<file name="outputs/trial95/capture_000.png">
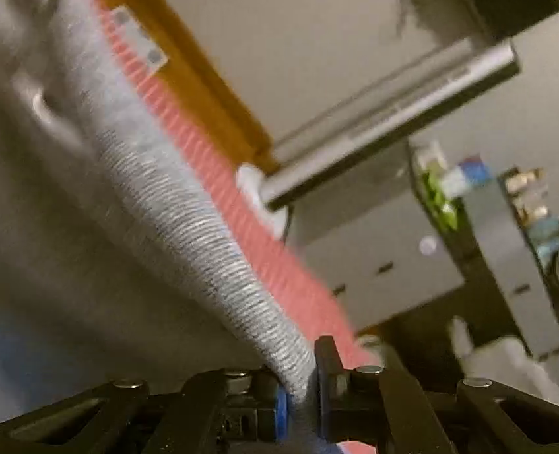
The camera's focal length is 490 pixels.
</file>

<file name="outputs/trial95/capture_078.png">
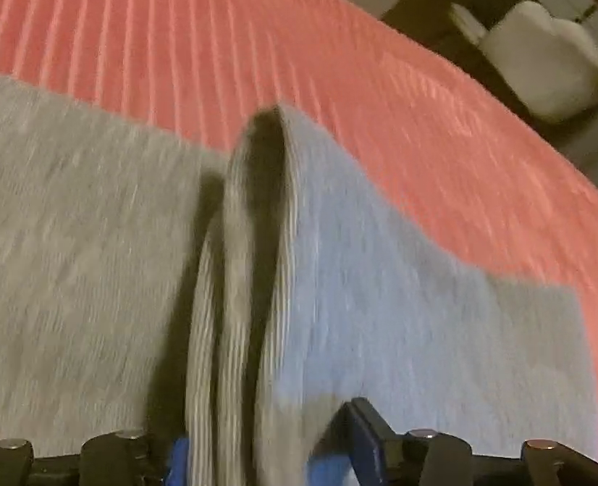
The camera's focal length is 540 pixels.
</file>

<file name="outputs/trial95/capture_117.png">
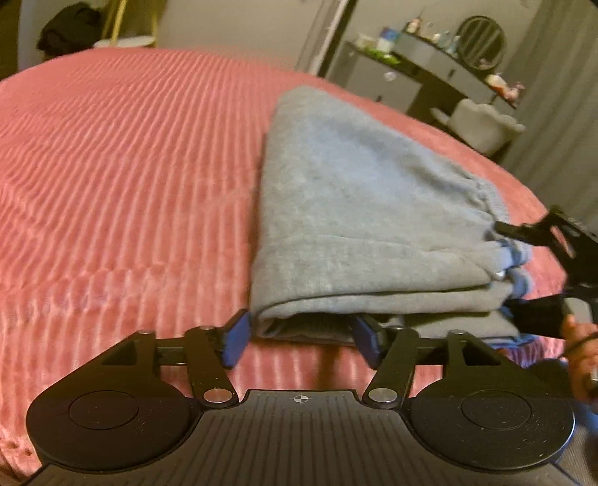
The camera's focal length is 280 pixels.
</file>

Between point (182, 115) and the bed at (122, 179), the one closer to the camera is the bed at (122, 179).
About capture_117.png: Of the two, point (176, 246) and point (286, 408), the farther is point (176, 246).
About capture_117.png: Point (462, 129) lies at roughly 1.3 meters from the camera.
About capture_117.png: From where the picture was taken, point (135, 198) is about 0.2 meters away.
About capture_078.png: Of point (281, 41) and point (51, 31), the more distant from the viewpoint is point (281, 41).
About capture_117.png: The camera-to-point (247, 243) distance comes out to 0.2 meters.
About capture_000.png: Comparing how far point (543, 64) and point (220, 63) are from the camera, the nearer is point (543, 64).
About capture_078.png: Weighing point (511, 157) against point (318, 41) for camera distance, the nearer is point (318, 41).
